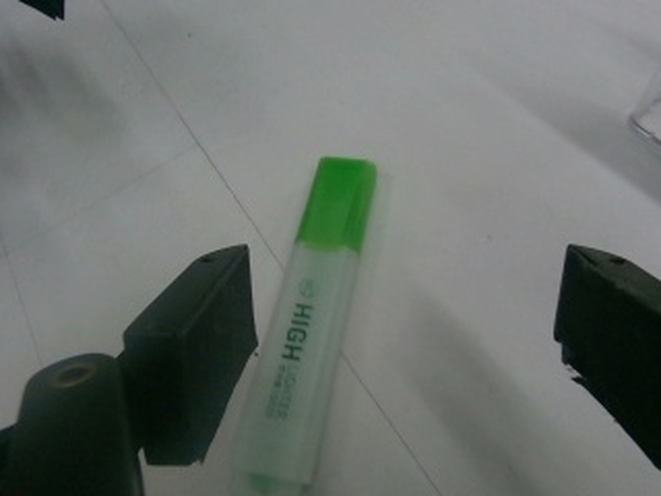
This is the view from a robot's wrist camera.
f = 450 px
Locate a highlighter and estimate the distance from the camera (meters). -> (310,331), 0.144m
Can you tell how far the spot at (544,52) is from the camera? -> 0.204m.
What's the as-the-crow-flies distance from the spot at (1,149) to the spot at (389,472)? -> It comes to 0.232m.
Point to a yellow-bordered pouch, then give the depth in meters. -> I can't find the yellow-bordered pouch in this picture.
